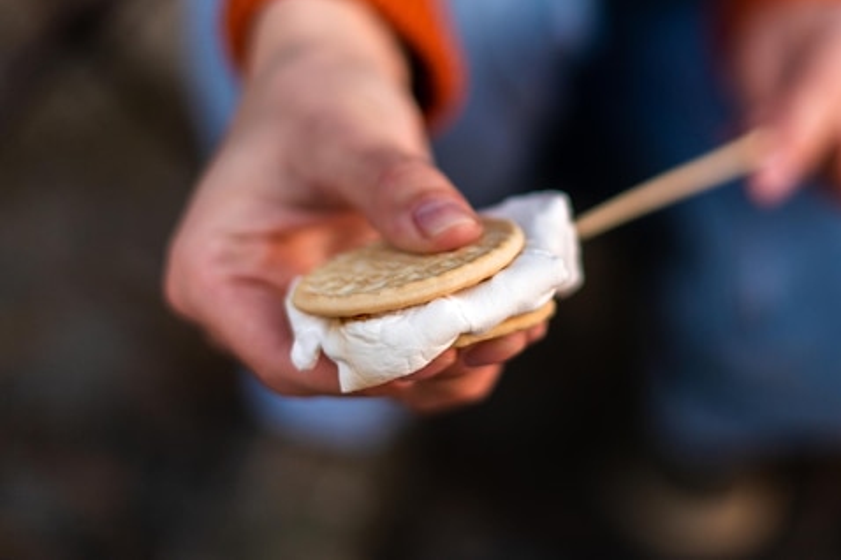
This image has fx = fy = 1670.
* **the wooden skewer stick near (674, 185) camera depth:** 52 cm.
* **the white marshmallow camera depth:** 40 cm.
* **the round cracker near (403, 273) camera depth:** 42 cm.
* **point (514, 71) camera depth:** 65 cm.
